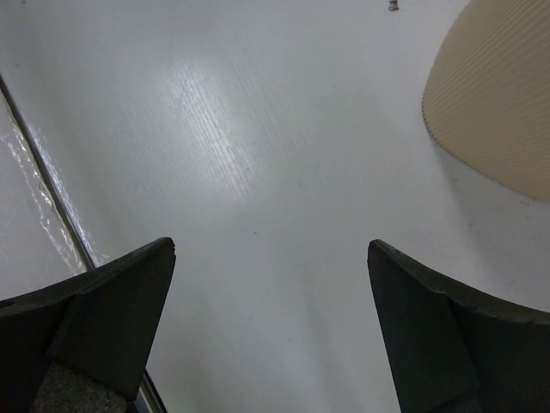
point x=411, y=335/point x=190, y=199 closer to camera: point x=411, y=335
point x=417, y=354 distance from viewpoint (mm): 95
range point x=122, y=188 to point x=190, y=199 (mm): 61
